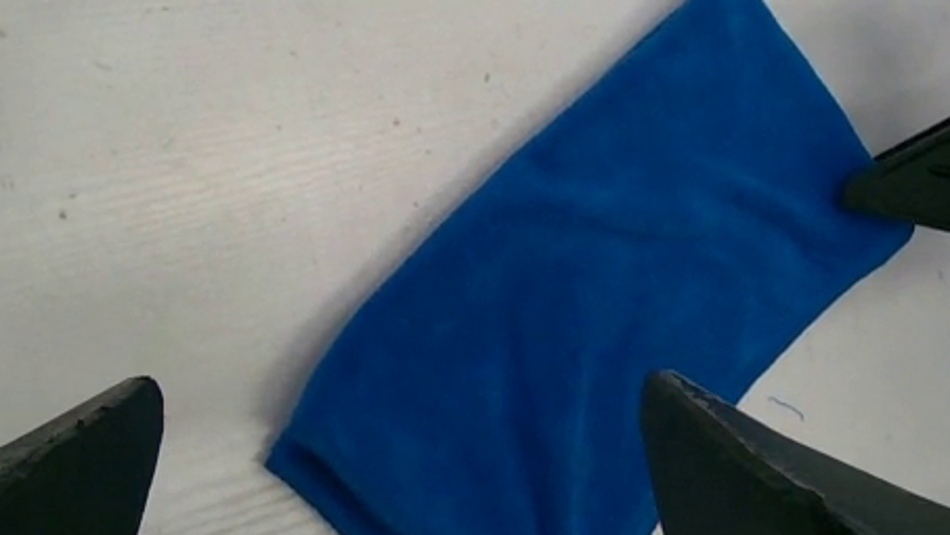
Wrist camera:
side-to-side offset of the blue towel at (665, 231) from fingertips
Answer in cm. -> Right: 9.7 centimeters
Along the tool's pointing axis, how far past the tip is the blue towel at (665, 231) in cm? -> 14.5 centimeters
